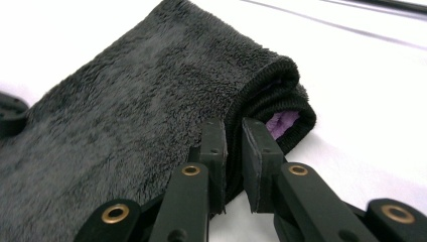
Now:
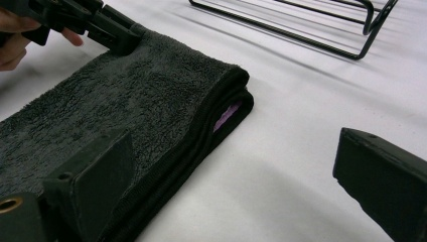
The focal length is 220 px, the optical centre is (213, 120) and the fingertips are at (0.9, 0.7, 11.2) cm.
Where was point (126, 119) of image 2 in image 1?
[146, 126]
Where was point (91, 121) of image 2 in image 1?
[108, 121]
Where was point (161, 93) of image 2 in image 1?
[191, 95]
